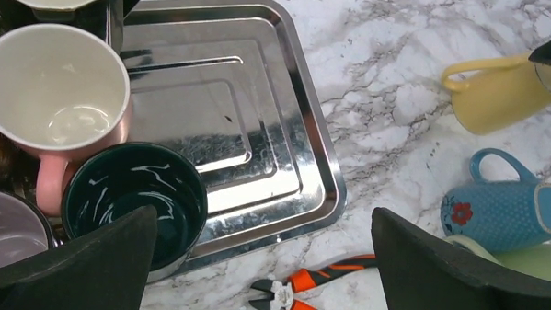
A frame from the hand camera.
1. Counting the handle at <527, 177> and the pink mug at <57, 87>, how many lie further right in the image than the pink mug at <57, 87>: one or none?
One
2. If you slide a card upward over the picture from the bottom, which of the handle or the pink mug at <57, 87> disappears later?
The pink mug
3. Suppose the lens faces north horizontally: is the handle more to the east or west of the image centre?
East
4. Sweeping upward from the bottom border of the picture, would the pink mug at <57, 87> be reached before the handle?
No
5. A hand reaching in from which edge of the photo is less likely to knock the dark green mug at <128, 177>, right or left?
Right
